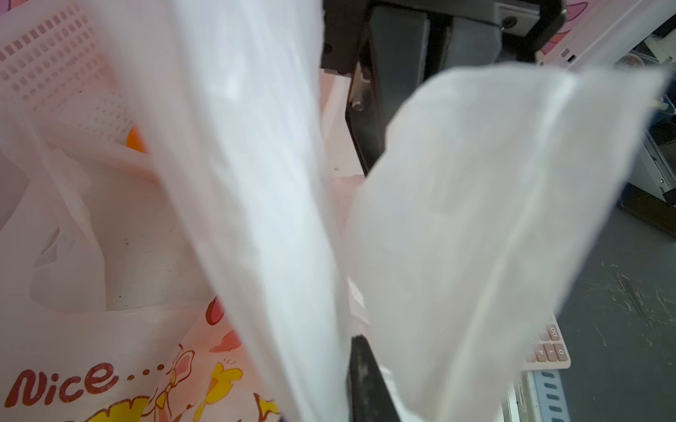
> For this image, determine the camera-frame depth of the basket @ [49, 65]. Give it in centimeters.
Somewhere near 33.3cm.
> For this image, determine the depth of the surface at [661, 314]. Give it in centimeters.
Somewhere near 46.9cm.
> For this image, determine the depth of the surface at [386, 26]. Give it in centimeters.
Somewhere near 9.8cm.
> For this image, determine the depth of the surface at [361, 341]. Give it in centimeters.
Somewhere near 8.7cm.
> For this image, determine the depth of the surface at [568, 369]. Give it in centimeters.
Somewhere near 38.9cm.
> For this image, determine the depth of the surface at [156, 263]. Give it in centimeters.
Somewhere near 32.3cm.
